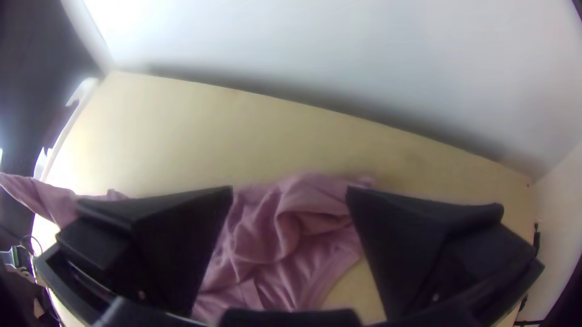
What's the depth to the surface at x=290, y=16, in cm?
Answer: 29.9 cm
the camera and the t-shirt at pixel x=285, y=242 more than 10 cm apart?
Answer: Yes
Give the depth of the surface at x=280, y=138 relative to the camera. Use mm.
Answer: 288 mm
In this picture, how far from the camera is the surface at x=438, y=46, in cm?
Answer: 23.3 cm
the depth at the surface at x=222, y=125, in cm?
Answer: 31.1 cm
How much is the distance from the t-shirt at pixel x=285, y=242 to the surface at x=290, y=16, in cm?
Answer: 32.7 cm
